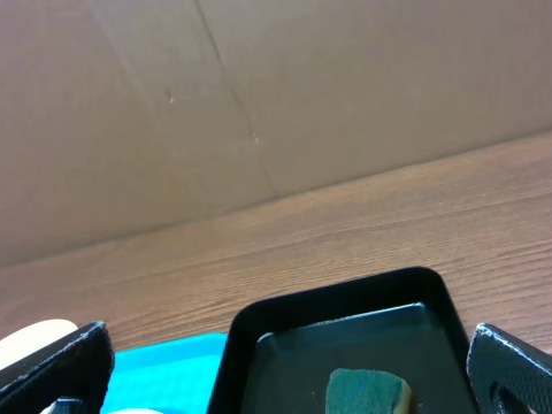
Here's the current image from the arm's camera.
1. What side-to-side motion aligns the claw with the sponge? Answer in cm.
right by 5.1
2. How far ahead of the fingertips is the sponge, measured along the gripper's pointing direction? Answer in cm. Just the number.
10.4
3. Up-down offset from the TCP line to the sponge, per the wrist camera? Answer in cm.
down by 14.6
